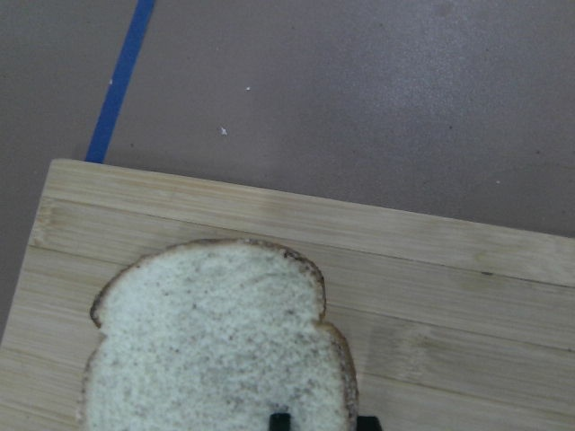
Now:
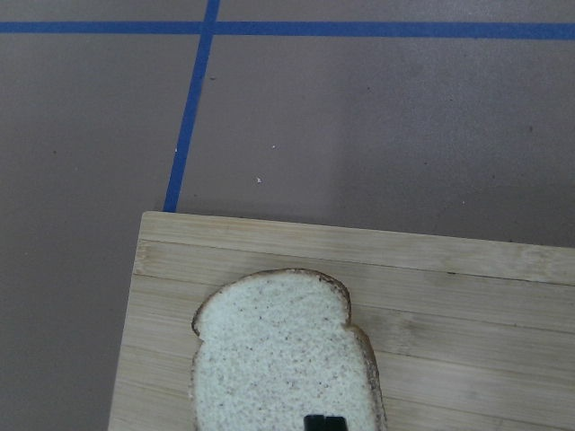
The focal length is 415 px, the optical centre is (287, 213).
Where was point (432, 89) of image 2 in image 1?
[464, 33]
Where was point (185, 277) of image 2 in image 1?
[106, 254]
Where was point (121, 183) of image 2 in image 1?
[28, 120]
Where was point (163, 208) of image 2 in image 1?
[85, 158]
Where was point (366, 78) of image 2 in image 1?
[379, 11]
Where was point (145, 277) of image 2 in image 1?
[47, 251]
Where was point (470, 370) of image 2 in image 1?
[505, 409]
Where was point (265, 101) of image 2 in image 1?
[241, 28]
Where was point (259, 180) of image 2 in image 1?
[224, 131]
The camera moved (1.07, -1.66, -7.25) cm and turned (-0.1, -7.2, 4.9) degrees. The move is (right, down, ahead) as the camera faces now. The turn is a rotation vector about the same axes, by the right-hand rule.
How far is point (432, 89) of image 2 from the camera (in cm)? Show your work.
In image 1: (464, 33)
Lens distortion: small
With the camera's turn undone = (464, 33) rotated by (0.1, 7.2, -4.9) degrees = (512, 3)
Parallax in y = 3 - 89 = -86 px
Pixels from centre = 3 - 213 = -210 px
Depth = (focal length · move down - pixels from centre · move ahead) / parallax = (415 · (-1.66) - (-210) · (-7.25)) / (-86) = (-688.9 - 1522.5) / (-86) = -2211.4 / (-86) = 25.7 cm
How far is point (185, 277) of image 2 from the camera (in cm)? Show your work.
In image 1: (106, 254)
Lens distortion: small
With the camera's turn undone = (106, 254) rotated by (0.1, 7.2, -4.9) degrees = (169, 264)
Parallax in x = 169 - 185 = -16 px
Pixels from centre = 169 - 287 = -118 px
Depth = (focal length · move right - pixels from centre · move ahead) / parallax = (415 · 1.07 - (-118) · (-7.25)) / (-16) = (444.05 - 855.5) / (-16) = -411.45 / (-16) = 25.7 cm
